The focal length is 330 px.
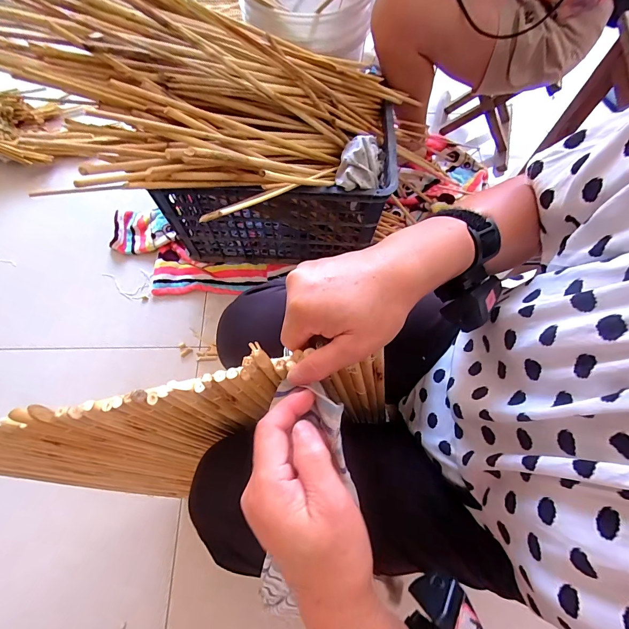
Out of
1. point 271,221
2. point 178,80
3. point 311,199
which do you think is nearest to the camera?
point 178,80

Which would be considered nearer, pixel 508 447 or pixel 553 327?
pixel 553 327

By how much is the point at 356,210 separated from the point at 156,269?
1.711 feet

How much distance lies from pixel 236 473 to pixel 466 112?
1153 mm

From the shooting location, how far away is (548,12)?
61.0 cm

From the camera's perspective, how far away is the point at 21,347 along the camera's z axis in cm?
76.0

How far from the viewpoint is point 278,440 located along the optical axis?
0.205 meters

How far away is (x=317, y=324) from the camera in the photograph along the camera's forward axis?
22.1cm

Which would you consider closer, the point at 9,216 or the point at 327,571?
the point at 327,571

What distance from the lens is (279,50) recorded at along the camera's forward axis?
54.5cm

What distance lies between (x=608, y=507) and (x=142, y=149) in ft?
1.854

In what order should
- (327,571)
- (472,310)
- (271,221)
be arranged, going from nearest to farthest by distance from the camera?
(327,571), (472,310), (271,221)

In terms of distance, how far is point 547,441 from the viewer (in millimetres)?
235

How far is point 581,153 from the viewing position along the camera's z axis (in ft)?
0.857

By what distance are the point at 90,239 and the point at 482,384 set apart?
3.187 feet

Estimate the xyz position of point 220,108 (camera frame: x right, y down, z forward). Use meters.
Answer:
(-0.145, -0.317, 0.502)

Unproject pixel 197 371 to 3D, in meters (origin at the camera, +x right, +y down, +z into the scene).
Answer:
(-0.274, 0.133, 0.761)

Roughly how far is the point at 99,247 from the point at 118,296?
0.500 ft

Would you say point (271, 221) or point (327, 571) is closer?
point (327, 571)

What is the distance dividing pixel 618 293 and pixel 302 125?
0.570 metres

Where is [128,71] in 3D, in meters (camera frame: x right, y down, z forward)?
(-0.238, -0.310, 0.417)

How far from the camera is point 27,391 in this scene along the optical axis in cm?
73.1

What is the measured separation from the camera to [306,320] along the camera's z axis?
0.222 m
